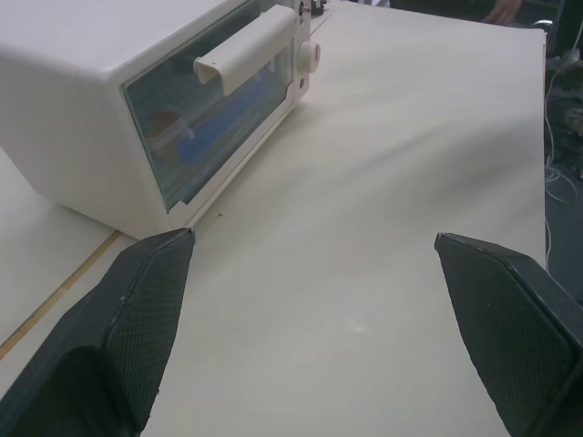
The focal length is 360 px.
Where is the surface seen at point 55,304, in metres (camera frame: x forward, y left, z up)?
(0.310, 0.206, -0.074)

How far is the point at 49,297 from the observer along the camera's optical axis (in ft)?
1.031

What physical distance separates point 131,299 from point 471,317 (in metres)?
0.073

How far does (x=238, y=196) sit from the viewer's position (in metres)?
0.385

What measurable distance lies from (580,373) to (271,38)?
0.301 meters

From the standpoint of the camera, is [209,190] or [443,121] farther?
[443,121]

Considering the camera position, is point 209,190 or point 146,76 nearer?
point 146,76

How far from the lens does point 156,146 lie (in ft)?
0.851

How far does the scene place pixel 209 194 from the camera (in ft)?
1.139

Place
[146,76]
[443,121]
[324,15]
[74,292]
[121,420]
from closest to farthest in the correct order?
[121,420] < [146,76] < [74,292] < [443,121] < [324,15]

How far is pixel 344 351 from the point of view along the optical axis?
0.284 meters

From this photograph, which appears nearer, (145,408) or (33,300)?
(145,408)

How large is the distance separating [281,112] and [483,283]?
0.392 meters

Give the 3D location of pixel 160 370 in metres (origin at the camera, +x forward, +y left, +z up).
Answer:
(0.076, 0.028, -0.032)

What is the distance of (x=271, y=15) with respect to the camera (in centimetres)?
30.7

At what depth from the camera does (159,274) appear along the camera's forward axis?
75 mm

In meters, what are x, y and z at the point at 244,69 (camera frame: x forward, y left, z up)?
(0.273, 0.035, 0.115)

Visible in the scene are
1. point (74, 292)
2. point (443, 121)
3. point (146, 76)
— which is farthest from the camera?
point (443, 121)

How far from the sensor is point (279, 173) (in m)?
0.411

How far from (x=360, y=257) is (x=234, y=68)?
198 millimetres

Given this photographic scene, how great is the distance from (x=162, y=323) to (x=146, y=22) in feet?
0.782

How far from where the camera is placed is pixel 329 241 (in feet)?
1.162
